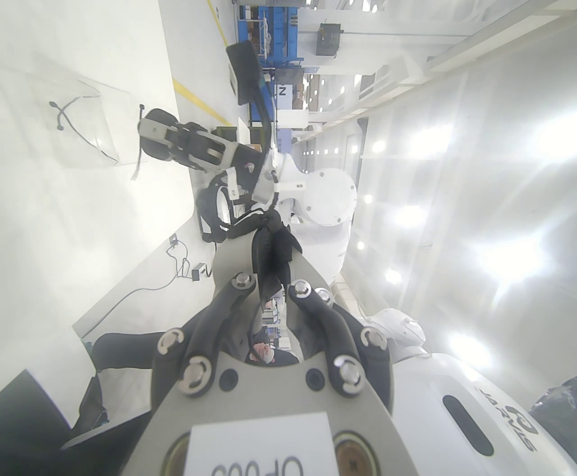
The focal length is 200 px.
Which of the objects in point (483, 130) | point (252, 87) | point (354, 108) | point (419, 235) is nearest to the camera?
point (252, 87)

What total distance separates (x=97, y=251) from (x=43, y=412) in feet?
1.679

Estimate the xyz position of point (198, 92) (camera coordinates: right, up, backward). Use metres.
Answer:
(-0.967, 1.762, -2.463)

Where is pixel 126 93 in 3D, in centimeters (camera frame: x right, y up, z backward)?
(-25.3, 23.8, -33.6)

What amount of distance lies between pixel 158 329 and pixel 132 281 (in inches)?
20.35

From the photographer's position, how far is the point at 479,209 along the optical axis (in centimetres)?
340.0

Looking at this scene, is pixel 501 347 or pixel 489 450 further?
pixel 501 347

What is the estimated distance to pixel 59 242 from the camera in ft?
0.752

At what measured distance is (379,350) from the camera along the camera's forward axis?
2.68 inches

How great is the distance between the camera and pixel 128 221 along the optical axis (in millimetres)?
341

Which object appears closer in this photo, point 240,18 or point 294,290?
point 294,290

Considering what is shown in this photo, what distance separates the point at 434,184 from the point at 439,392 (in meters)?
4.867

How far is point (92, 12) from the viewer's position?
10.68 inches

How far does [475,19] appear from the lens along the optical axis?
366.5cm

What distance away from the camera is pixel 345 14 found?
4298 millimetres

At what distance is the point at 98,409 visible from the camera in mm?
618

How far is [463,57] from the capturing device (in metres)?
3.695

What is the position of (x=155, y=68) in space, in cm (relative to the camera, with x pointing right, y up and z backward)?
(-25.4, 35.0, -41.8)

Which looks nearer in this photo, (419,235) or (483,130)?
(483,130)

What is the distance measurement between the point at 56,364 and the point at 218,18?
15.150ft

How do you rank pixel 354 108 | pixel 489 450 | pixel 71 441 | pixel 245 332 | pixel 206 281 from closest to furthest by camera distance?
pixel 245 332
pixel 489 450
pixel 71 441
pixel 206 281
pixel 354 108

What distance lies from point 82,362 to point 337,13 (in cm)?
662.9

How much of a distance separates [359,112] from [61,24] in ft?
23.363
